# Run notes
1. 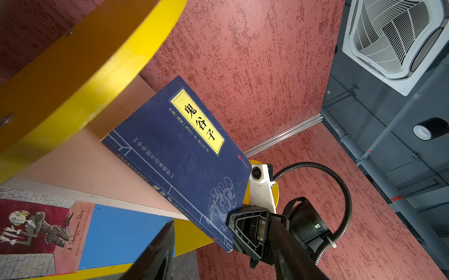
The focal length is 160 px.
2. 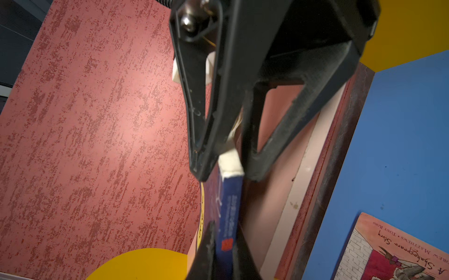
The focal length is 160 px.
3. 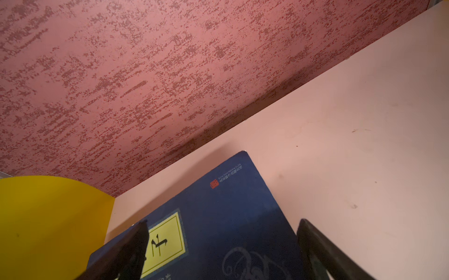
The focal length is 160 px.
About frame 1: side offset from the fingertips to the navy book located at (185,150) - 41 mm left
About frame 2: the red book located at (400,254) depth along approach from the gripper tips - 68 mm
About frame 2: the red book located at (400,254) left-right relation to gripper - Right
